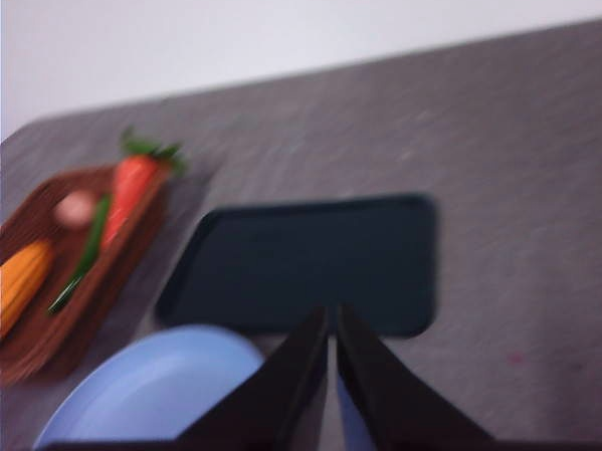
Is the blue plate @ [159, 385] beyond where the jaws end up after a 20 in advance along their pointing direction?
No
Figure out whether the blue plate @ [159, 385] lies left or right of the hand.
Left
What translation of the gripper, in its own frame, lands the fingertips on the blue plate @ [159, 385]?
Left 5.7 in, down 8.2 in and forward 8.0 in
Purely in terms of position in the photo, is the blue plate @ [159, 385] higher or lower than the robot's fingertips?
Lower
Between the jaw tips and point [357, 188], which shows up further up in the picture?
Point [357, 188]
